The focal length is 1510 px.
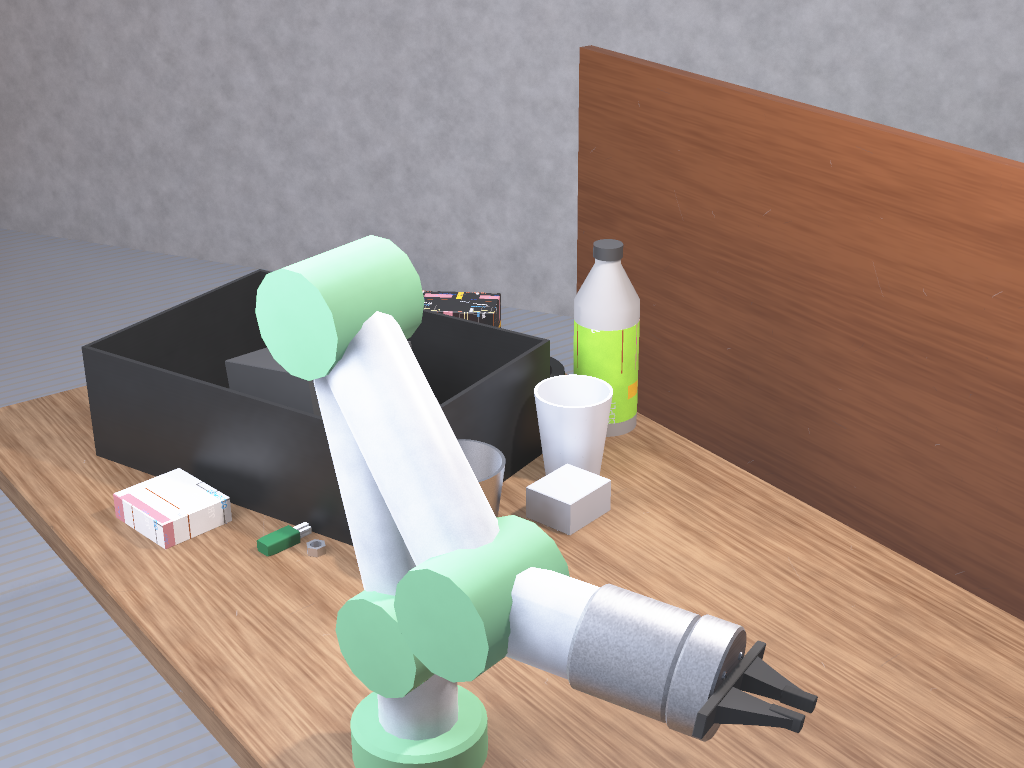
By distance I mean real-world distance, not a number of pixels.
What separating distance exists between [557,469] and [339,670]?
0.329 meters

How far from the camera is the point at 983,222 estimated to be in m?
1.499

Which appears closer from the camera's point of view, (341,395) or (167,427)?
(341,395)

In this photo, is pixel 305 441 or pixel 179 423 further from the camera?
pixel 179 423

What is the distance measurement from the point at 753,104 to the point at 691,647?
3.282 feet

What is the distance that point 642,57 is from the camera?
12.215ft

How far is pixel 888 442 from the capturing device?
168.0 cm

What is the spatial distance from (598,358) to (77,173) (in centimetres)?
341.6

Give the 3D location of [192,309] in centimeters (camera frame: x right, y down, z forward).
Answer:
(-33.8, -7.9, 160.1)

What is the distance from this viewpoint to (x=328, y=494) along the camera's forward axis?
4.476ft

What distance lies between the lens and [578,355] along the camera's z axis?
1548 mm

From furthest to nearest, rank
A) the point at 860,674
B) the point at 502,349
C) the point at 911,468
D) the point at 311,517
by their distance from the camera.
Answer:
1. the point at 911,468
2. the point at 502,349
3. the point at 311,517
4. the point at 860,674

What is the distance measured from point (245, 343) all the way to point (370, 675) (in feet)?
2.359

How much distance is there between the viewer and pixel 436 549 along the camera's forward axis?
91.5 centimetres

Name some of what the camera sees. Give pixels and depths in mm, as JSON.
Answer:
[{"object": "box", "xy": [568, 499], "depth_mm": 1378}, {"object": "plug", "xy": [282, 539], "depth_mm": 1358}]

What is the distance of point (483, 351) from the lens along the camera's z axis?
5.055 feet

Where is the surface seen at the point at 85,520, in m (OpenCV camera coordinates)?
(-0.399, 0.128, 1.417)

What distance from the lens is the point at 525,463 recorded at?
1508 mm
